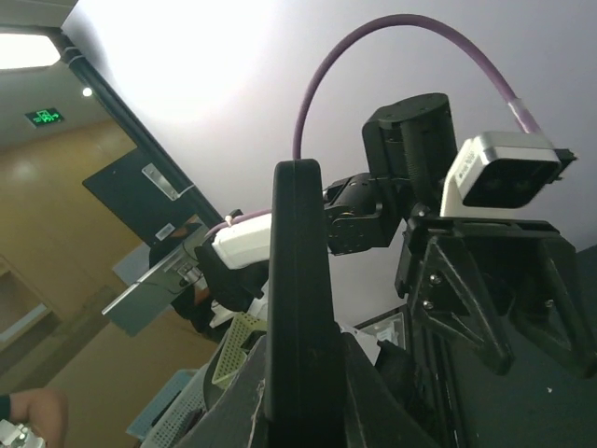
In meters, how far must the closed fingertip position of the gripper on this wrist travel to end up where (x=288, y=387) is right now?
0.031

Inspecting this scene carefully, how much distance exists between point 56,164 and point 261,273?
12.599ft

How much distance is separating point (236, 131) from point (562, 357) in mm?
670

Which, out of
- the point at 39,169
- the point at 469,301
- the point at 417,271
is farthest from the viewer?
the point at 39,169

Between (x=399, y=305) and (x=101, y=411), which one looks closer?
(x=399, y=305)

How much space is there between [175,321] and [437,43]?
3.291m

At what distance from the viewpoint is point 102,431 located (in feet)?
8.313

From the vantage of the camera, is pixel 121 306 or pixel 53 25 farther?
pixel 121 306

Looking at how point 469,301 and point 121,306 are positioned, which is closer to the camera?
point 469,301

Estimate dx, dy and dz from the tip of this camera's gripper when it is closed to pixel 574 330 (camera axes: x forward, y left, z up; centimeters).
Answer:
(9.8, -14.7, -2.3)

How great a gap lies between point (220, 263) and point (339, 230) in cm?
20.7

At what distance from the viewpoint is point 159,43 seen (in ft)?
2.316

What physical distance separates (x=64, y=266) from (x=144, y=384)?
1465mm

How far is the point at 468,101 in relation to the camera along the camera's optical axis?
0.629m

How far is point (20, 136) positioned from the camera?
11.237ft

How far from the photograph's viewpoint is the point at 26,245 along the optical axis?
132.04 inches

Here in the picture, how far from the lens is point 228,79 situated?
70.7 centimetres

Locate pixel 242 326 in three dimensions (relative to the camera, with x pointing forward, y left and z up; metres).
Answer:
(1.177, 0.167, -0.326)

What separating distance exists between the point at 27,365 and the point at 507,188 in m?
3.823

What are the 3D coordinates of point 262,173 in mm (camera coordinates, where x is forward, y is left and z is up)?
(784, 69, 111)

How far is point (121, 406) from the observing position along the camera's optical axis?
2.706 metres

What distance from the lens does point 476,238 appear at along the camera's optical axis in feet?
0.756

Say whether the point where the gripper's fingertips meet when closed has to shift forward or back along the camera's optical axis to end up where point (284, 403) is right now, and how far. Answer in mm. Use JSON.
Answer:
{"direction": "back", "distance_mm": 32}

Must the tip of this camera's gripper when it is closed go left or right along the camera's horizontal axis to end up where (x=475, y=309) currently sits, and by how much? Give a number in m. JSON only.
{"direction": "right", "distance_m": 0.096}

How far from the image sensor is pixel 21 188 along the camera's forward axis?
11.135 ft

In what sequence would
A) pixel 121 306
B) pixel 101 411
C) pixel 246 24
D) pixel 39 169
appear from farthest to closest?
1. pixel 39 169
2. pixel 101 411
3. pixel 121 306
4. pixel 246 24

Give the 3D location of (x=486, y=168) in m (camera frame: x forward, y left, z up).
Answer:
(0.205, -0.109, 0.032)
